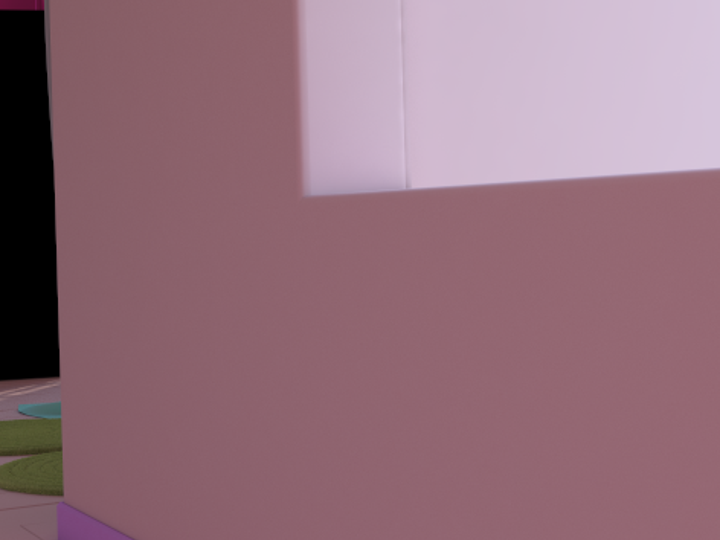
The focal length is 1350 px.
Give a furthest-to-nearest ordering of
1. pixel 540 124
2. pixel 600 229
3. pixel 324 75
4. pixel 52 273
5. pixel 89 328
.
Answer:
pixel 52 273 → pixel 89 328 → pixel 540 124 → pixel 324 75 → pixel 600 229

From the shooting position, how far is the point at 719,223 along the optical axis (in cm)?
165

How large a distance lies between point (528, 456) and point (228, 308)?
0.99m

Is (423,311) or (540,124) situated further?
(540,124)

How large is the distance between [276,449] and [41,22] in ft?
19.7

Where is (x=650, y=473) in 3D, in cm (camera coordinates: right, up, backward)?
(37, -26, -177)

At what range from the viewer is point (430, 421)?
85.9 inches

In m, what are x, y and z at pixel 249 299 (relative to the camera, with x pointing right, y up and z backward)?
(-0.22, -0.06, -2.71)

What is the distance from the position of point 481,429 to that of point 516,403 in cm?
10

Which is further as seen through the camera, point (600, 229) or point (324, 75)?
point (324, 75)

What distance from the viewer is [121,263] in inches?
130

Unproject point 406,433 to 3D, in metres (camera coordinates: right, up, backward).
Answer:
(0.08, -0.27, -2.25)

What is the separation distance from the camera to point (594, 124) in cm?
298

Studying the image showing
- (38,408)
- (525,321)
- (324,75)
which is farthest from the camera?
(38,408)

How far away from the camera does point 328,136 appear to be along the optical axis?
2.54 meters

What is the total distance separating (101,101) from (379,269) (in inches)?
53.1

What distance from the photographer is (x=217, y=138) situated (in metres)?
2.81

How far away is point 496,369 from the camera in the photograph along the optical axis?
2032 mm

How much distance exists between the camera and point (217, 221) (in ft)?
9.27

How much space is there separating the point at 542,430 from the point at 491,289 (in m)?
0.22

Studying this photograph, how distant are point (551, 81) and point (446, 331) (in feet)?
3.16

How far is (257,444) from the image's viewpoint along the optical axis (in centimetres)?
271

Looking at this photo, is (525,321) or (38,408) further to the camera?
(38,408)
